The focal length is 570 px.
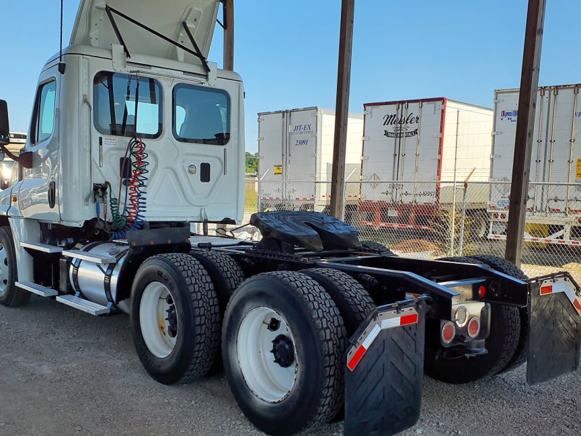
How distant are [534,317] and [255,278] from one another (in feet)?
6.08

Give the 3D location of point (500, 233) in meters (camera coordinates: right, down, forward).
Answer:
(4.83, 0.36, 13.45)

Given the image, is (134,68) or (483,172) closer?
(134,68)

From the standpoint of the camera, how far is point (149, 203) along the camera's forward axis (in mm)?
5900

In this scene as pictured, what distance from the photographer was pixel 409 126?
610 inches

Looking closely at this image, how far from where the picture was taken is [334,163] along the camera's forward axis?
958cm

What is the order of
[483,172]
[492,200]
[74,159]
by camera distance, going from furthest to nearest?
[483,172], [492,200], [74,159]

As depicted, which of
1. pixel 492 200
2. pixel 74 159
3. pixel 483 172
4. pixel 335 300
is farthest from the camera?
pixel 483 172

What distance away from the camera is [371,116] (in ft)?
53.4

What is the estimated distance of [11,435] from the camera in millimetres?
3465

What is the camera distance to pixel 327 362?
3.19 m

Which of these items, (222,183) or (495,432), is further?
(222,183)

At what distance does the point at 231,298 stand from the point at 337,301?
82 cm

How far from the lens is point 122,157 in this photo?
5.78m

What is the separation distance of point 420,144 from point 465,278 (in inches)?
455

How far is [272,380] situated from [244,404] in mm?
243

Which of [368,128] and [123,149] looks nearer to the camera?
[123,149]

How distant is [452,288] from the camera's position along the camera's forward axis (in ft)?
12.2

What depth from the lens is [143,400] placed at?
4.14m

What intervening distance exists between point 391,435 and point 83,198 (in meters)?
3.82

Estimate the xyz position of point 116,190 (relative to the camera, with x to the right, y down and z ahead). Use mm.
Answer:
(-1773, -277, 5761)

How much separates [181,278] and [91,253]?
1.88 meters

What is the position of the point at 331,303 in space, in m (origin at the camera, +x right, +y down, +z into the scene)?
(0.24, 0.50, 3.37)
